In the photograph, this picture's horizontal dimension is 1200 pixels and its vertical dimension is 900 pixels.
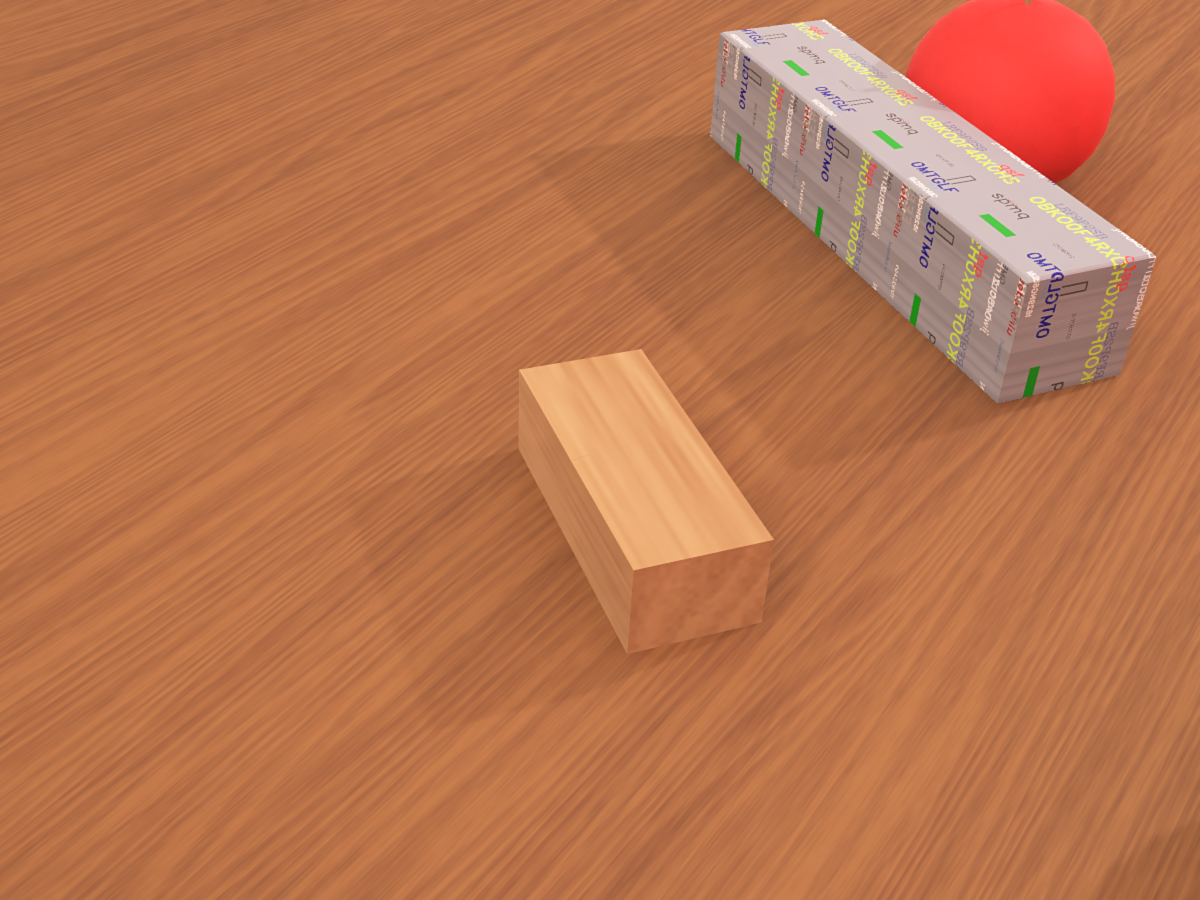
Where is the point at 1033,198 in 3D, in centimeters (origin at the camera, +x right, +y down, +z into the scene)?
(12.5, -7.2, 42.6)

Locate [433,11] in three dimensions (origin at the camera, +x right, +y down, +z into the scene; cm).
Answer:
(-7.1, -18.7, 63.1)

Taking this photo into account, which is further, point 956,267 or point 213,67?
point 213,67

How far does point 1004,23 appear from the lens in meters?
0.477

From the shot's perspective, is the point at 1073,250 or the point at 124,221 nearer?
the point at 1073,250

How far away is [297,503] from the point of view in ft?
1.201

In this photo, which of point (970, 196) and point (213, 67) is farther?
point (213, 67)

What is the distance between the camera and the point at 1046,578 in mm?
356

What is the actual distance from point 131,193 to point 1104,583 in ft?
1.081

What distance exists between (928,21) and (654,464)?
0.381 metres

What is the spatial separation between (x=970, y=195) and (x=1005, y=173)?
0.066ft

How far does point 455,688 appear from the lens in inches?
12.55

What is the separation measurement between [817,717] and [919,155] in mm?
201

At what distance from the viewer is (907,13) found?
653 mm

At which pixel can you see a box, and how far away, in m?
[931,210], 0.422 m

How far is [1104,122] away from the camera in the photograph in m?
0.489

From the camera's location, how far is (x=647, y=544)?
0.321 m

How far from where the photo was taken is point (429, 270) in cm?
45.9
